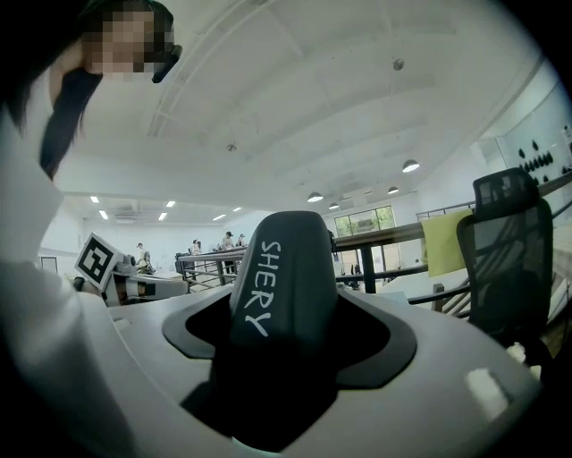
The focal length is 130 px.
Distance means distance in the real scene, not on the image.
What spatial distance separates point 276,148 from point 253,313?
3.947 metres

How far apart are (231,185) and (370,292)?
3.731 meters

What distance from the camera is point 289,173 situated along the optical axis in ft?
14.823

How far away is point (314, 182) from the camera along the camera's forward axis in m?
5.102

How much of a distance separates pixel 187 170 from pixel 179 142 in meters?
0.642

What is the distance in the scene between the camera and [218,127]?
2.239 m

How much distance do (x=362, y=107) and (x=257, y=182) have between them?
3472mm

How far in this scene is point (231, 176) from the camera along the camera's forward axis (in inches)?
132.59

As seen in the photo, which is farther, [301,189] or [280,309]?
[301,189]

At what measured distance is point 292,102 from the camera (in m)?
2.146

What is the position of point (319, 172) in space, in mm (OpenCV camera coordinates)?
(1167, -1851, 4552)

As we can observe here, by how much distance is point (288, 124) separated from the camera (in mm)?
2690

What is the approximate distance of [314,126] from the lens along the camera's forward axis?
2.806 metres

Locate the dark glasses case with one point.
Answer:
(283,295)

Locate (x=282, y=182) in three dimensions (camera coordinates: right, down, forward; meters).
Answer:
(-0.149, -1.580, 5.028)

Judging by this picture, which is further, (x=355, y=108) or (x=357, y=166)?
(x=357, y=166)

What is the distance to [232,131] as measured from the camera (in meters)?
2.454
